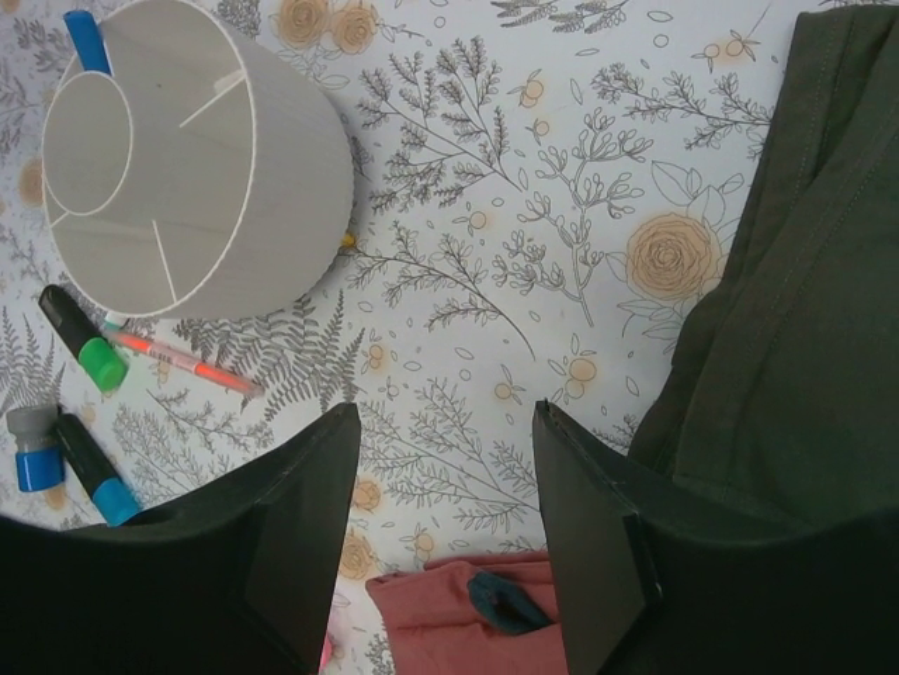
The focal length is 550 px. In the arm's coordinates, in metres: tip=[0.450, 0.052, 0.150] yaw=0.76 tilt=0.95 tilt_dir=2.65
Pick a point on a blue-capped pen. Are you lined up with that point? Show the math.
Blue-capped pen: at (82, 27)
Where the gripper would land if it went straight down: (559, 386)
Offset right in the picture: about -0.200 m
Offset up in the picture: about 0.169 m
Picture right, in the arm's axes = (cos(yaw), sin(yaw)) = (cos(0.76), sin(0.76)) = (0.725, 0.689)
Picture up, in the arm's axes = (-sin(yaw), cos(yaw)) = (-0.689, 0.725)
Move = offset right * picture right + offset up * picture up = -0.200 * (0.725, 0.689) + 0.169 * (-0.689, 0.725) = (-0.261, -0.015) m
Goal = tip + move = (0.450, 0.052) + (-0.261, -0.015) = (0.189, 0.037) m
Length of the move = sqrt((-0.261)^2 + (-0.015)^2) = 0.261 m
Lined up (within 0.02 m)? 0.261 >= 0.02, so no
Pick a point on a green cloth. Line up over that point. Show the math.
Green cloth: at (773, 421)
Where the gripper would land if it went straight down: (559, 386)
Offset right in the picture: about 0.089 m
Offset up in the picture: about -0.010 m
Picture right, in the arm's axes = (cos(yaw), sin(yaw)) = (cos(0.76), sin(0.76)) = (0.725, 0.689)
Picture up, in the arm's axes = (-sin(yaw), cos(yaw)) = (-0.689, 0.725)
Move = offset right * picture right + offset up * picture up = 0.089 * (0.725, 0.689) + (-0.010) * (-0.689, 0.725) = (0.071, 0.054) m
Goal = tip + move = (0.450, 0.052) + (0.071, 0.054) = (0.521, 0.106) m
Length of the move = sqrt(0.071^2 + 0.054^2) = 0.089 m
Already lined up (within 0.02 m)? 0.089 >= 0.02, so no
